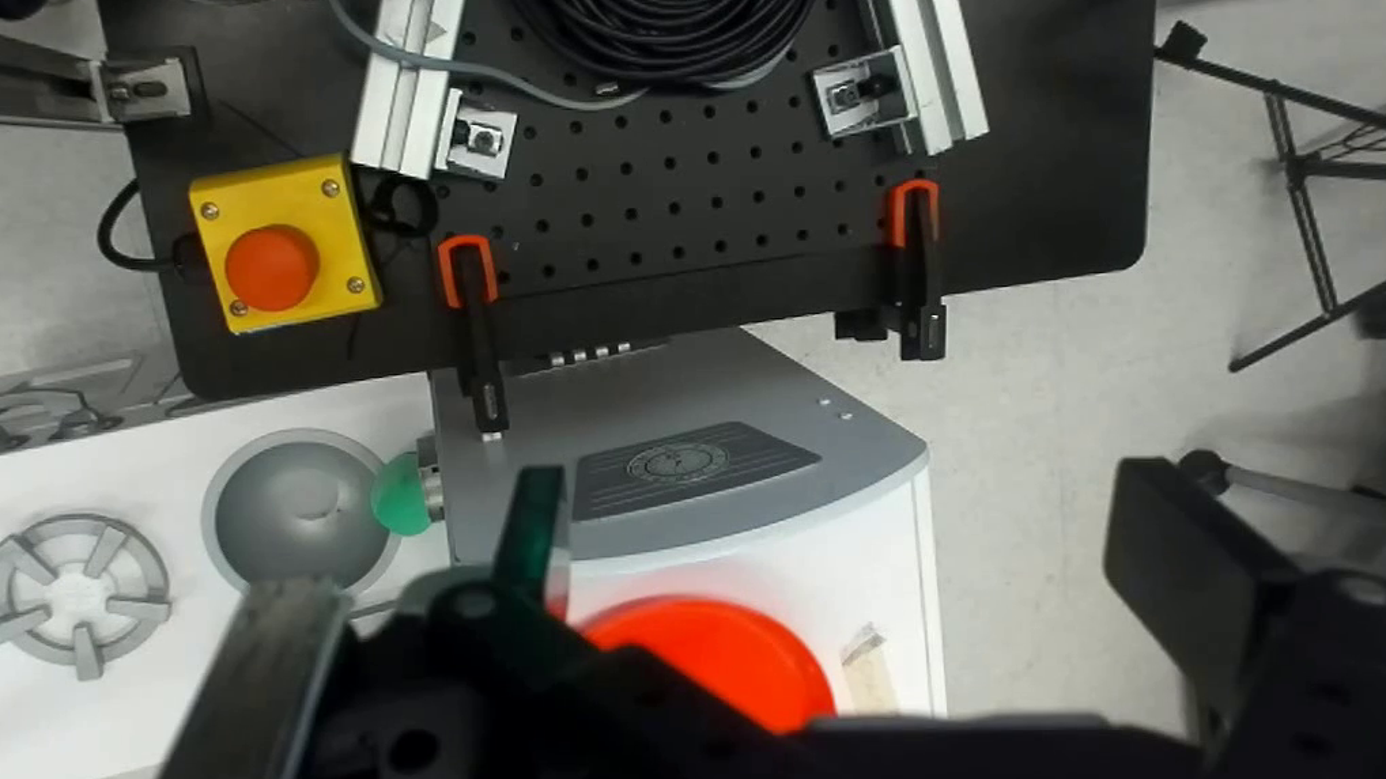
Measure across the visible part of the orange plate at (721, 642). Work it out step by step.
True span ≈ 12.6 cm
Edges: (626, 604), (833, 705)
Apparent span = √((833 − 626)² + (705 − 604)²) = 230 px
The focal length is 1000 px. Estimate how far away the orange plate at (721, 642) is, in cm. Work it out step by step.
Distance from the camera = focal length × true span / apparent span = 1000 × 12.6 / 230 = 54.8 cm
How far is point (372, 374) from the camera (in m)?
0.565
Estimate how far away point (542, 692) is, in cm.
9.4
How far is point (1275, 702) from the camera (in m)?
0.090
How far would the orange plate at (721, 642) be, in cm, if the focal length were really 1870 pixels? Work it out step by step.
Distance from the camera = focal length × true span / apparent span = 1870 × 12.6 / 230 = 102.4 cm
